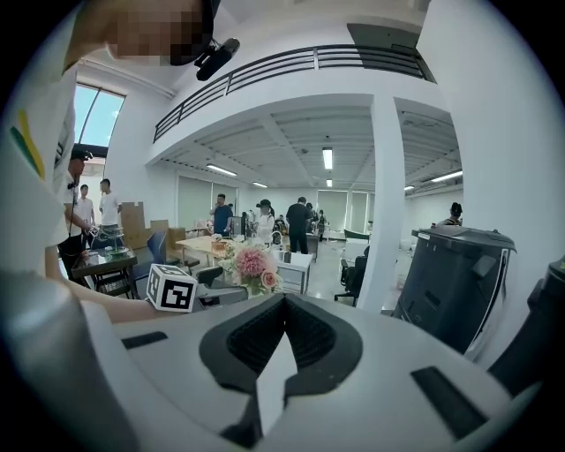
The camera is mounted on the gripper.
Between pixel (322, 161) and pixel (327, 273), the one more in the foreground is pixel (327, 273).
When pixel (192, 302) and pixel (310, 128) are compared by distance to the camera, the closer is pixel (192, 302).
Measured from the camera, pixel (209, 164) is 3.1 m away.
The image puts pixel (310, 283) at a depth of 2.5 m.
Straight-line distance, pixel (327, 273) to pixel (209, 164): 4.1 m.
